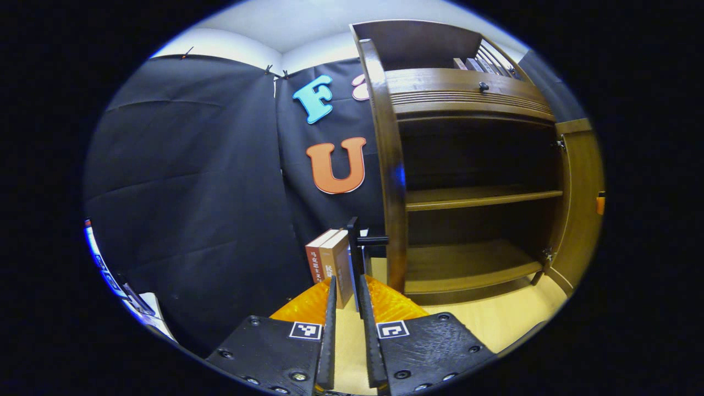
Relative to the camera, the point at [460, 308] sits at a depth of 0.346 m.
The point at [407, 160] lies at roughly 0.598 m from the camera.
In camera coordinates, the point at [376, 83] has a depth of 0.254 m.
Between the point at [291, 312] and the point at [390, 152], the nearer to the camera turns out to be the point at [291, 312].
